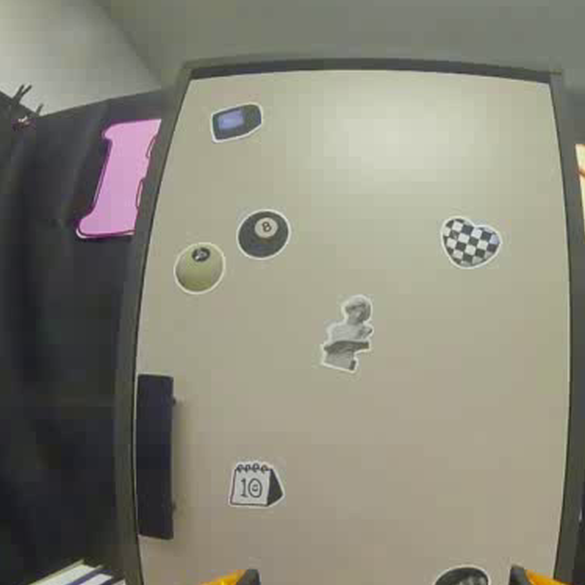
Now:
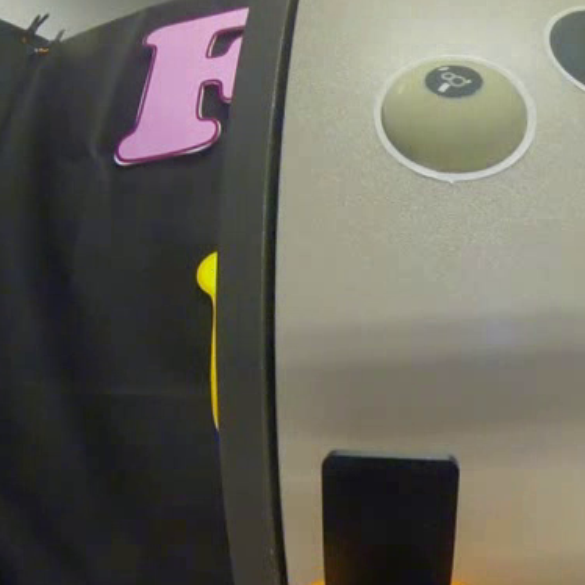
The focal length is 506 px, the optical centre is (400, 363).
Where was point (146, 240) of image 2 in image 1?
[96, 295]
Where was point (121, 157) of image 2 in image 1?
[80, 231]
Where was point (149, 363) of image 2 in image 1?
[90, 386]
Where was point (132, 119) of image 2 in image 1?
[91, 200]
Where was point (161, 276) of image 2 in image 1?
[104, 322]
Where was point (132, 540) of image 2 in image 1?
[65, 519]
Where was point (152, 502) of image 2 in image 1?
[83, 489]
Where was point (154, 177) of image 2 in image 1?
[105, 246]
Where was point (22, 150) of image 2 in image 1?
[7, 210]
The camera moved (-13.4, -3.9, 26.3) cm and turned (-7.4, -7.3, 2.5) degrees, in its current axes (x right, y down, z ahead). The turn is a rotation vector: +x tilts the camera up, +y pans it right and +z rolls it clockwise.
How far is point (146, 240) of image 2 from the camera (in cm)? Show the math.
Match in image 1: (96, 295)
Lens distortion: too large to triangulate
Estimated depth ≈ 62.9 cm
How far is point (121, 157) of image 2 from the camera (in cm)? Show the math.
Match in image 1: (80, 231)
Lens distortion: too large to triangulate
Estimated depth ≈ 62.4 cm
